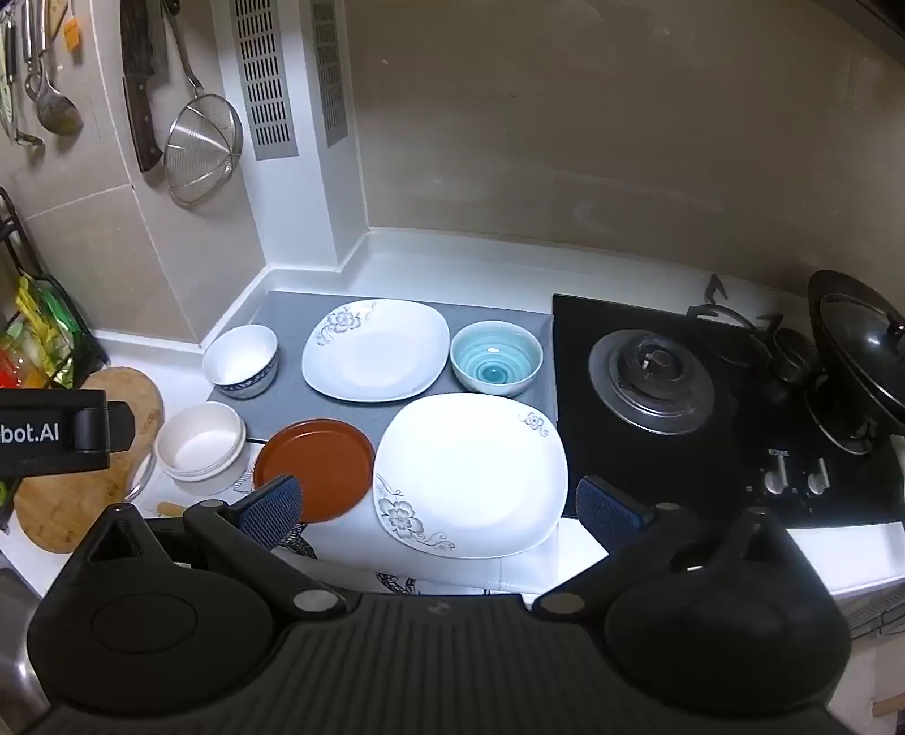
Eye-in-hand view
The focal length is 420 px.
Does the turquoise bowl measure wider than 90 mm across? Return JSON.
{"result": true}
Which one is less deep in the scene, the turquoise bowl or the brown round plate? Return JSON.
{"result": "brown round plate"}
Measure the gas stove seen at (661, 414) to the turquoise bowl seen at (498, 358), straight line. Measure in mm. Return JSON.
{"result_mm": 247}
Please report the distance between the lens and the gas stove. Measure in mm. Return JSON.
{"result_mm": 526}
